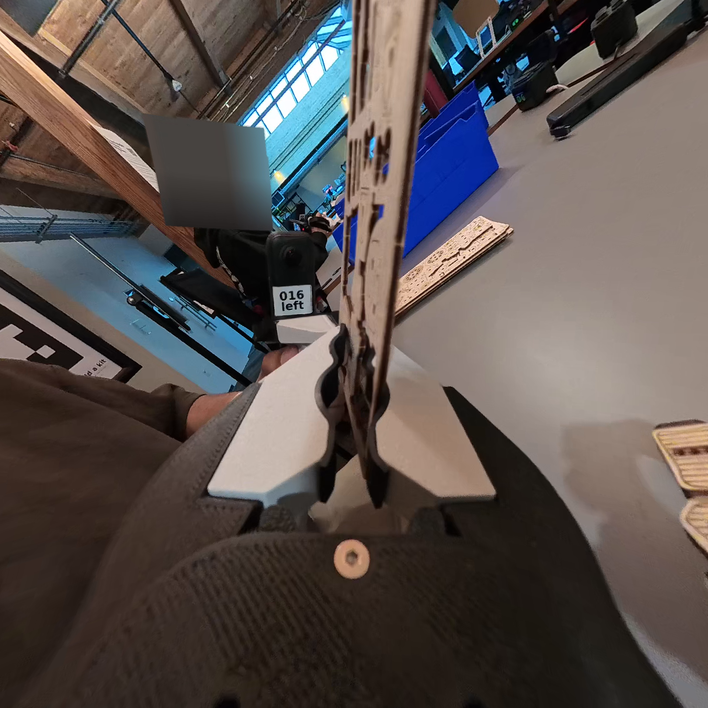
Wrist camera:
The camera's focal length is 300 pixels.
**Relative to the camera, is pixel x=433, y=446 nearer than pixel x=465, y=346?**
Yep

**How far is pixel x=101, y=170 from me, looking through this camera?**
About 153.0 centimetres

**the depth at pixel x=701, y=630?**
About 8.9 centimetres

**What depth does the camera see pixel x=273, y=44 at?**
About 470.4 centimetres

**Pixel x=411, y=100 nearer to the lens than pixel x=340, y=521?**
Yep

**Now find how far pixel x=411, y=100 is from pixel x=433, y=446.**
About 7.7 centimetres

